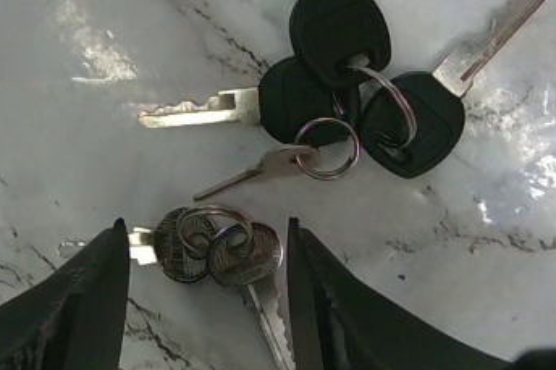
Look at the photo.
Q1. Give me the side offset to the small silver key at [280, 159], measured from the fingertips. Use a full sentence.
A1. In the left-right direction, the small silver key at [280, 159] is displaced from the claw by 18 millimetres to the right.

Q2. What depth does the camera see the small silver key at [280, 159] at? Use a full sentence.
A2. The distance from the camera to the small silver key at [280, 159] is 154 millimetres.

